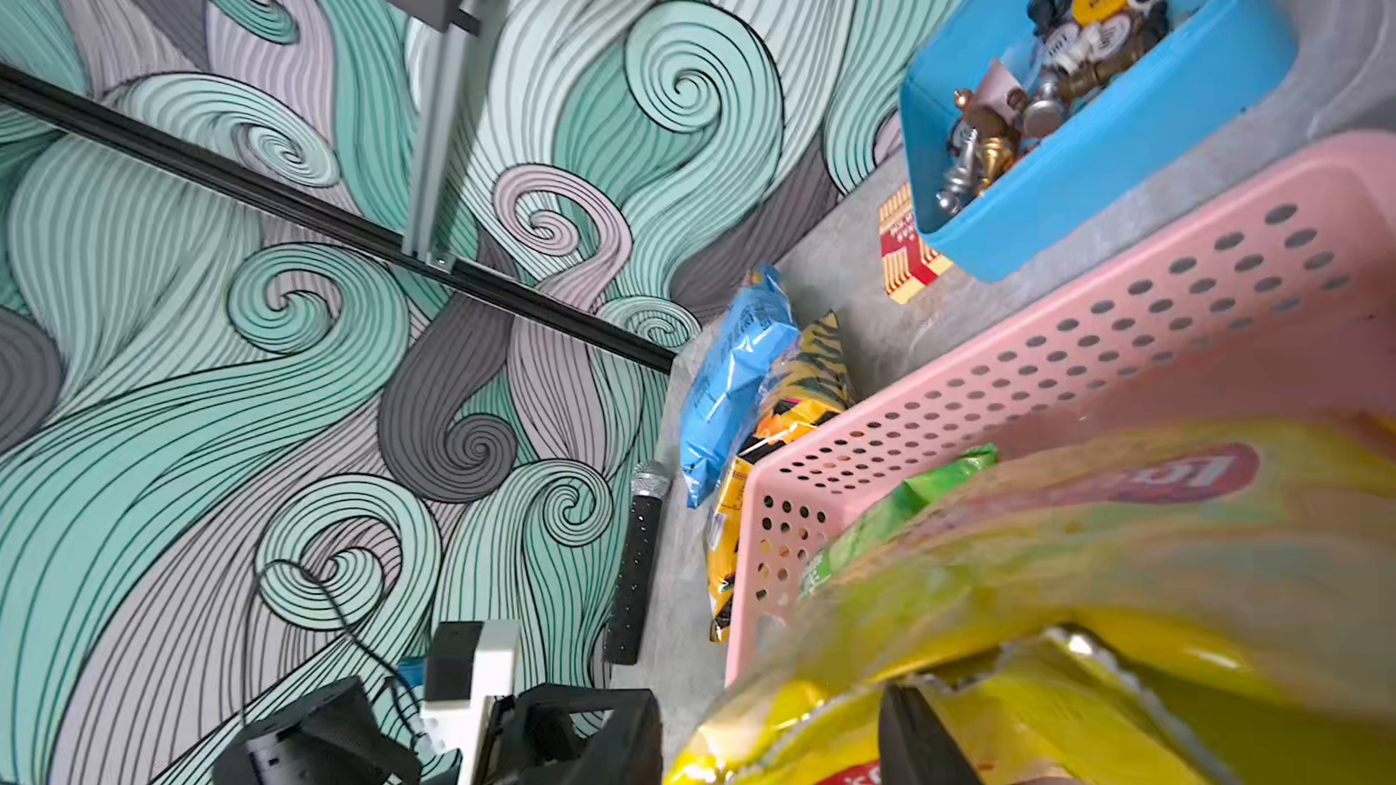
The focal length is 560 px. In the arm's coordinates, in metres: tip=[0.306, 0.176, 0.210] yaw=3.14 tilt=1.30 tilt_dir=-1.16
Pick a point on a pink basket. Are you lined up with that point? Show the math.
Pink basket: pixel (1326, 291)
Spot straight below the gripper: (1275, 779)
Offset right in the picture ≈ 0.084 m
Offset up in the picture ≈ 0.134 m
Picture right, in the arm's axes = (cos(yaw), sin(yaw)) = (cos(3.14), sin(3.14)) = (-1.000, 0.002)
Picture up, in the arm's axes = (-sin(yaw), cos(yaw)) = (-0.002, -1.000)
Move = offset right · picture right + offset up · picture up = 0.084 · (-1.000, 0.002) + 0.134 · (-0.002, -1.000) = (-0.084, -0.134) m
Target = tip + move = (0.306, 0.176) + (-0.084, -0.134) = (0.222, 0.042) m
Length of the move = √((-0.084)² + (-0.134)²) = 0.158 m
Lined up (within 0.02 m)? 0.158 ≥ 0.02, so no
